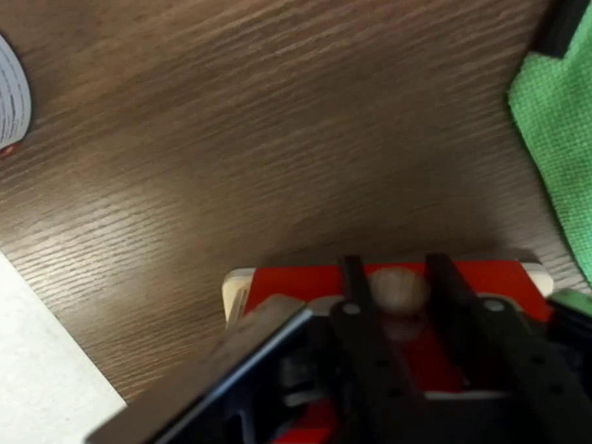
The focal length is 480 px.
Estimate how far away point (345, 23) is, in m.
0.181
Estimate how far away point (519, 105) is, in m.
0.185
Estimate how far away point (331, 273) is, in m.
0.201
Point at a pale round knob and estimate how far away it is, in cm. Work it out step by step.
Pixel: (399, 285)
Edges: (399, 267), (399, 316)
Apparent span = 316 - 267 = 49 px
Physical span ≈ 1.7 cm
Distance from the camera = focal length · physical span / apparent span = 480 · 1.7 / 49 = 16.7 cm
